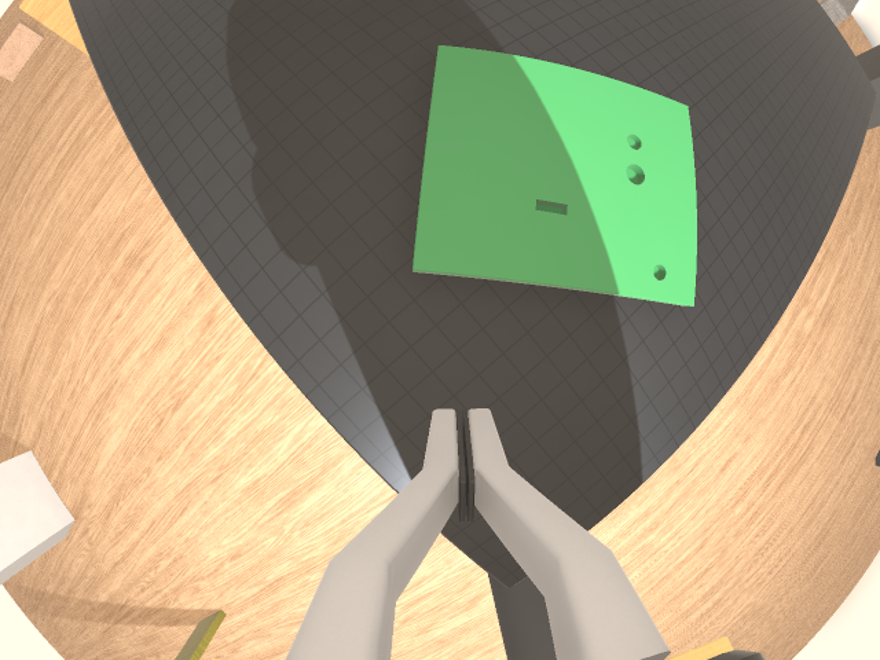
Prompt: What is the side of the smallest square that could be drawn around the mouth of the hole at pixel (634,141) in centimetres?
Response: about 1 centimetre

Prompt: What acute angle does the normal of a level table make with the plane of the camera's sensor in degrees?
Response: about 85 degrees

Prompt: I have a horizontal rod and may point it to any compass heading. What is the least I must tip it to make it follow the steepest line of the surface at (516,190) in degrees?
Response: about 0 degrees

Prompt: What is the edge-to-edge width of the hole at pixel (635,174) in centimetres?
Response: about 1 centimetre

